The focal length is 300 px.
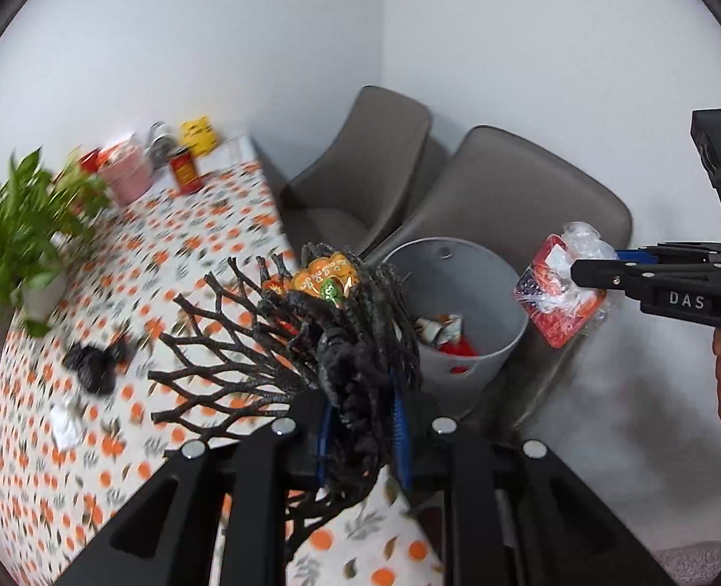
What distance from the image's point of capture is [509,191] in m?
0.498

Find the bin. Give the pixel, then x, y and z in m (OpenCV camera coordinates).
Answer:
[464,268], at (0.179, -0.043, 0.490)

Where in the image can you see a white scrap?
[66, 420]

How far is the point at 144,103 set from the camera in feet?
1.950

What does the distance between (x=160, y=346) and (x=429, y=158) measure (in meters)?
0.864

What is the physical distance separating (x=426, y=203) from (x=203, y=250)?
461mm

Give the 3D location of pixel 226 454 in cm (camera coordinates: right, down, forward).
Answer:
(-3.9, 4.7, 7.1)

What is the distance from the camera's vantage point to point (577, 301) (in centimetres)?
16.0

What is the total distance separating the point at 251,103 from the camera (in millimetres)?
775

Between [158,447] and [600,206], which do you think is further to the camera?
[600,206]

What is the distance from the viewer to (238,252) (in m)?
0.427

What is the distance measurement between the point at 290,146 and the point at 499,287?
0.848 meters

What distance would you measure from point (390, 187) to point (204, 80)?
0.682 m

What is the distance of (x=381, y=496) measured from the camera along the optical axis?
0.716ft

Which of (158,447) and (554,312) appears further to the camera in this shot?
(158,447)

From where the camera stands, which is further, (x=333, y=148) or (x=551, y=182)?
(x=333, y=148)

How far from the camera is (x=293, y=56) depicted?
27.95 inches

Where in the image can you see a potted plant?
(19, 237)

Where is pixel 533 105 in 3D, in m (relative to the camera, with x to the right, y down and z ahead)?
(0.347, -0.380, 0.438)

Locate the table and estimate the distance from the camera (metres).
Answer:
(193, 233), 0.475 metres

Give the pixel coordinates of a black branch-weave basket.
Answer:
(275,349)

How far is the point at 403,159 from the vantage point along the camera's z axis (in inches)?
24.37
